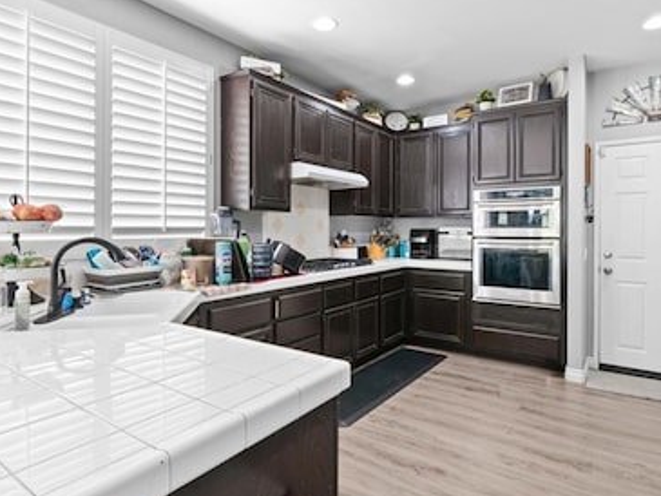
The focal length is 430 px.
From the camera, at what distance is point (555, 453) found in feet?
7.91

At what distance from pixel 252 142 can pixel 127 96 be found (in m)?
0.84

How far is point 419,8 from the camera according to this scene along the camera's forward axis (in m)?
2.67

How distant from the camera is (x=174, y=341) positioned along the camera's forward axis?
51.9 inches

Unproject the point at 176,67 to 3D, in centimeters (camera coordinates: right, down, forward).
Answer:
(-105, -124, 286)

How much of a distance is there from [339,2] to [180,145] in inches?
56.0

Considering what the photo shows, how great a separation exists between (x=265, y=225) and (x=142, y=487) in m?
3.06

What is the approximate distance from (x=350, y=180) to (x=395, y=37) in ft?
4.09

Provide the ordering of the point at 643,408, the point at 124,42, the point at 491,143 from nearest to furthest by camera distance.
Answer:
the point at 124,42 → the point at 643,408 → the point at 491,143

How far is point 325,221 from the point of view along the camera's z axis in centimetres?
439

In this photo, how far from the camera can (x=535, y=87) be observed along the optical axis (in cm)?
375

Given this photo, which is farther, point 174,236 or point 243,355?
point 174,236

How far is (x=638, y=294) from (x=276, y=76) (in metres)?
3.58

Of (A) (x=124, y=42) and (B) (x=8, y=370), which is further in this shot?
(A) (x=124, y=42)

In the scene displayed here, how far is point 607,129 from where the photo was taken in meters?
3.73

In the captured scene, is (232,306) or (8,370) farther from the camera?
(232,306)

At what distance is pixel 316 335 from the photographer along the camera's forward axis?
3270 millimetres

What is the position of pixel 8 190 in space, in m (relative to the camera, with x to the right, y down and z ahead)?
(-1.58, -0.29, 2.13)

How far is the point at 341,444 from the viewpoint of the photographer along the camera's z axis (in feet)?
8.40

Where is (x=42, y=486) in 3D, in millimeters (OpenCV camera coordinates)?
(-376, 308, 599)

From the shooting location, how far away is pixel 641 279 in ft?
12.0

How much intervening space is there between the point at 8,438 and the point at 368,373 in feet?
10.5

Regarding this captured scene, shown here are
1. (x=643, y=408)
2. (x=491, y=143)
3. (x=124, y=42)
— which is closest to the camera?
(x=124, y=42)
